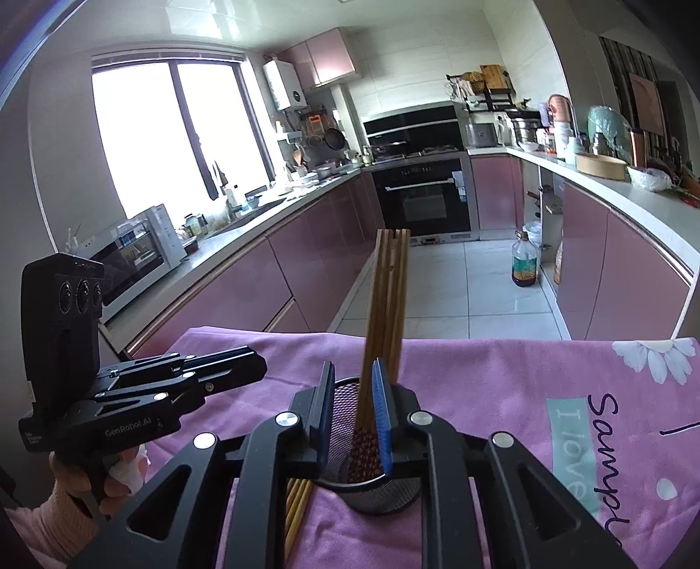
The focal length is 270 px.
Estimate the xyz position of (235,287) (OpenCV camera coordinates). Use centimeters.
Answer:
(-40.9, -5.3, 87.9)

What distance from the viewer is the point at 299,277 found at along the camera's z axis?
1267mm

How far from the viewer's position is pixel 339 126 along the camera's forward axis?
2292 mm

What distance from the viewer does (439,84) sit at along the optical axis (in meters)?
1.753

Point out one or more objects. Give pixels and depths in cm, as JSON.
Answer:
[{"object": "black oven", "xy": [422, 193], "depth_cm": 199.8}, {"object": "holder", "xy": [376, 495], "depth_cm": 14.5}, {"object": "standing chopsticks", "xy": [387, 298], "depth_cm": 16.7}, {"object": "cloth", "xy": [503, 385], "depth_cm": 23.5}]

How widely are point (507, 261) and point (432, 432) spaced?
199.8cm

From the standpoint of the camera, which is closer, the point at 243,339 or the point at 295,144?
the point at 243,339

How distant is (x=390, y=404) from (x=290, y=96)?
8.416ft

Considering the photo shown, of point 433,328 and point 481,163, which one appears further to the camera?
point 481,163

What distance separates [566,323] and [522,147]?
1129 mm

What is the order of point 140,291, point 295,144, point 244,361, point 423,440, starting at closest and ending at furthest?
point 423,440
point 244,361
point 140,291
point 295,144

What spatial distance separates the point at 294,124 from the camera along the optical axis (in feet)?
6.684

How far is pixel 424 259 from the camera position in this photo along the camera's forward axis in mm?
2060

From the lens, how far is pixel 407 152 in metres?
2.045

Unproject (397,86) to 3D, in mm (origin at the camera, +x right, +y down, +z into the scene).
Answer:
(431, -2029, 1896)

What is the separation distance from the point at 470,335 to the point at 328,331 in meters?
0.775

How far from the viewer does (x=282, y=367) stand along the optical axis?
35.9cm

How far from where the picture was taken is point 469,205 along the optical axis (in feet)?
6.297
